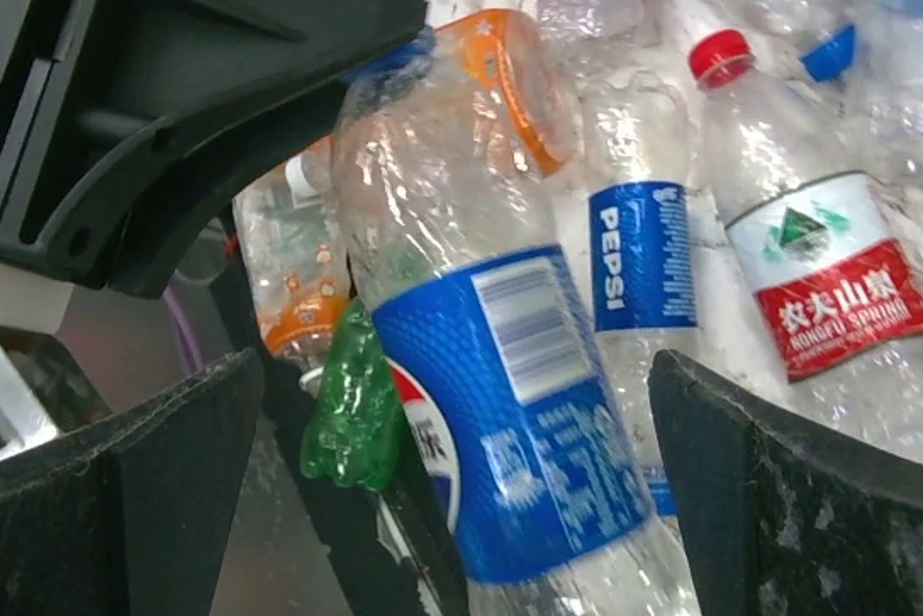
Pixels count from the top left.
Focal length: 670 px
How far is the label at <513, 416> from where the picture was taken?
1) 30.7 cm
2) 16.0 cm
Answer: 2
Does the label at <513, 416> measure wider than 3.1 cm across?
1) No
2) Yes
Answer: 2
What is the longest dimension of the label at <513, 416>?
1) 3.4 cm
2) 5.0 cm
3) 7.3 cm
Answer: 3
